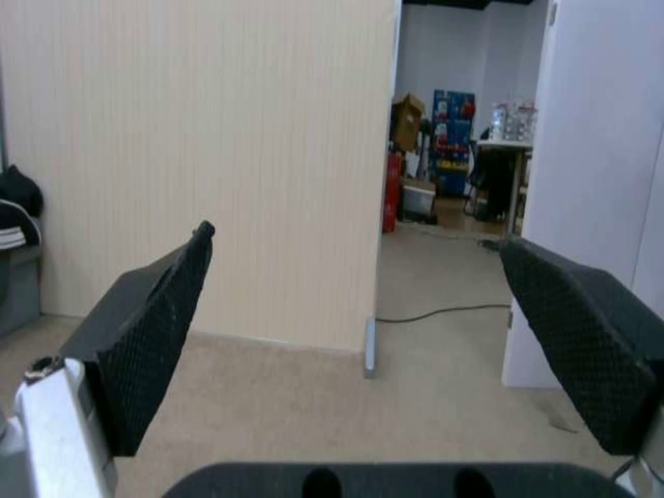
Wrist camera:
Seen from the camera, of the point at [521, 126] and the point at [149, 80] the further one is the point at [521, 126].
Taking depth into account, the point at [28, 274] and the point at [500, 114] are three hundred twenty centimetres apart.
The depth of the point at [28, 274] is one hundred thirteen centimetres.
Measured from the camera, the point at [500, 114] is two hundred ninety-one centimetres away.
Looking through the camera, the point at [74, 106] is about one hundred eleven centimetres away.
